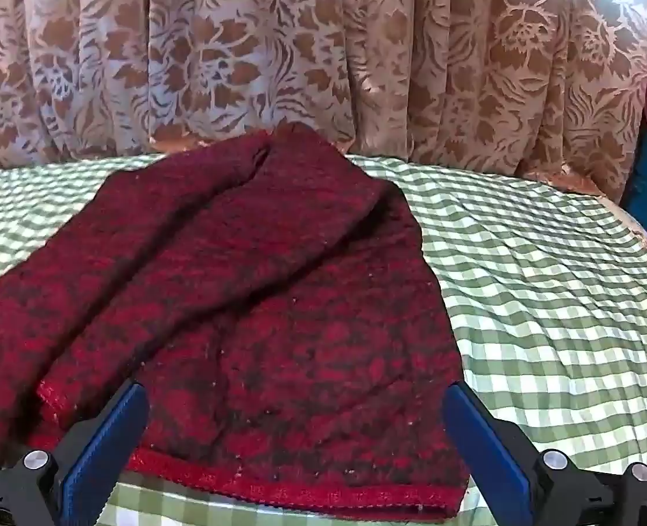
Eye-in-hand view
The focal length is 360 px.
The point at (177, 352) lies at roughly 19.2 centimeters from the camera.
From the look of it, the point at (251, 365) is 21.5 centimeters from the camera.
From where the picture was taken, the point at (395, 521) is about 16.7 centimeters away.
The point at (246, 173) sits 42.3 centimeters from the camera.
